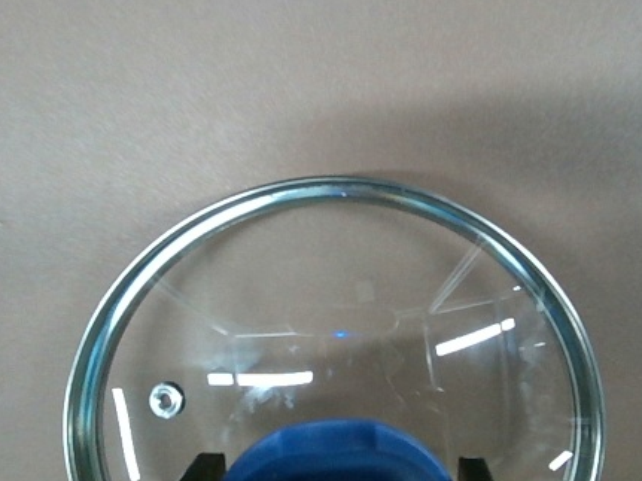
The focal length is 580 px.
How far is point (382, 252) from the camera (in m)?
0.191
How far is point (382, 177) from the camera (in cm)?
19.6
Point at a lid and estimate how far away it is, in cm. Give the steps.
Pixel: (307, 298)
Edges: (79, 349), (593, 360)
Span in pixels = sqrt((593 - 79)^2 + (360 - 349)^2) = 514 px
Real span: about 16.3 cm
Distance from the camera = focal length * real span / span in pixels = 580 * 16.3 / 514 = 18.4 cm
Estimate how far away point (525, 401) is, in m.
0.196
